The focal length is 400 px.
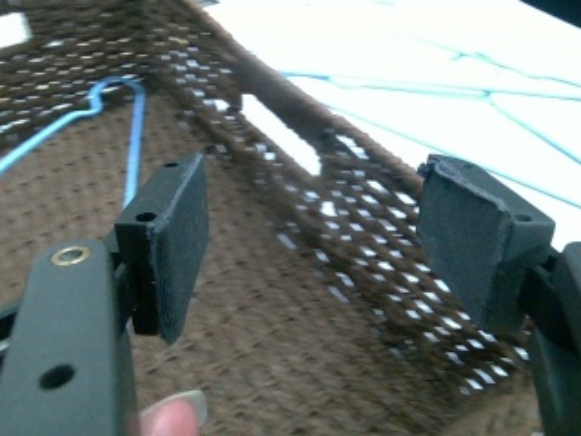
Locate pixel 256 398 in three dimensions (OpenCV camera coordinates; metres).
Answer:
(-0.019, 0.100, 0.218)

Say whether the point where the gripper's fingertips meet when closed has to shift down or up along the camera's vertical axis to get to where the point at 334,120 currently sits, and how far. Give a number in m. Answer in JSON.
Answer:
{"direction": "up", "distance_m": 0.045}

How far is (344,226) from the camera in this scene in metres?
0.23

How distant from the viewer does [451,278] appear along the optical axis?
0.10 m

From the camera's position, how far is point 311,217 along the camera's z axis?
24.7 centimetres

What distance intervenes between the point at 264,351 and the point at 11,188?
0.22 meters

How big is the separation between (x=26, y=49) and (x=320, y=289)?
28.1 centimetres

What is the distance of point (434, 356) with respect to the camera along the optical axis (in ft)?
0.72

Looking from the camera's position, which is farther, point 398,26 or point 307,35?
point 398,26

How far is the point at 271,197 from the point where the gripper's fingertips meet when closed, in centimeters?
17.8

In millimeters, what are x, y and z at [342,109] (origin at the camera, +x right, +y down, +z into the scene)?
(51, -106, 386)

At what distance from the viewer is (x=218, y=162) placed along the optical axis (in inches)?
12.66

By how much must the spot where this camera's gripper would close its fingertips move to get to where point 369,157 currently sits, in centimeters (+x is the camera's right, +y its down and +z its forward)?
(3.5, -2.5, 8.6)

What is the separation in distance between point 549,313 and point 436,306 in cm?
12.8

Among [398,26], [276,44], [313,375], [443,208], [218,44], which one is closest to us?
[443,208]

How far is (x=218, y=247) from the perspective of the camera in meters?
0.28

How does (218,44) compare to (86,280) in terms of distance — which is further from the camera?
(218,44)

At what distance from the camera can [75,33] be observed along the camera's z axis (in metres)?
0.31

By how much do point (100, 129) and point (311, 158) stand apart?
203 mm

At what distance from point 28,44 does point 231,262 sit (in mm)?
225

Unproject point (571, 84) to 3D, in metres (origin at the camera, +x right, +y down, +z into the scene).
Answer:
(0.322, -0.153, 0.450)

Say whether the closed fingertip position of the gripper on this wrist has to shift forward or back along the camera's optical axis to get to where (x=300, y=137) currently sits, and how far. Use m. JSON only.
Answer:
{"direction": "forward", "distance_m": 0.118}

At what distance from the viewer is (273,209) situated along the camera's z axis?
0.29 metres

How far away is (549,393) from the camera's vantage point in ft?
0.23

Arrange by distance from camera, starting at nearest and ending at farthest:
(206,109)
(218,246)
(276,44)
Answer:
(218,246), (206,109), (276,44)

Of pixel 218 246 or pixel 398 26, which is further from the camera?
pixel 398 26

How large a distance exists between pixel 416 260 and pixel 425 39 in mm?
390
